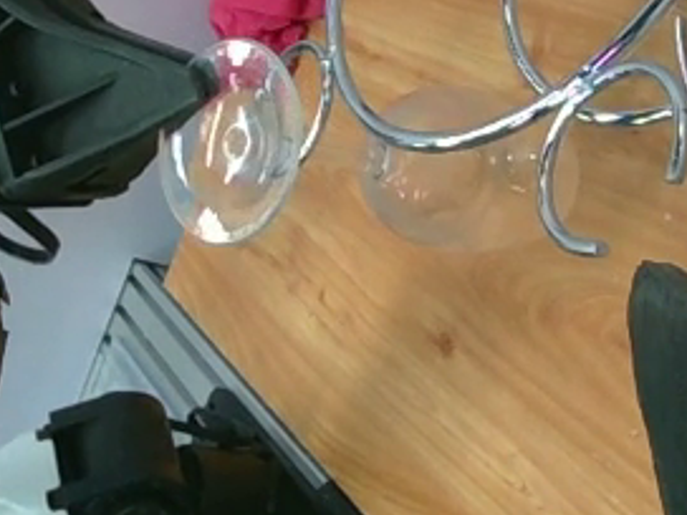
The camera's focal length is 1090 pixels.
hey which is further back, the spot at (193,357) or the spot at (395,261)

The spot at (193,357).

hey which is further back, the spot at (16,276) or the spot at (493,266)

The spot at (16,276).

hey which is further back, the spot at (36,84) or the spot at (440,41)

The spot at (440,41).

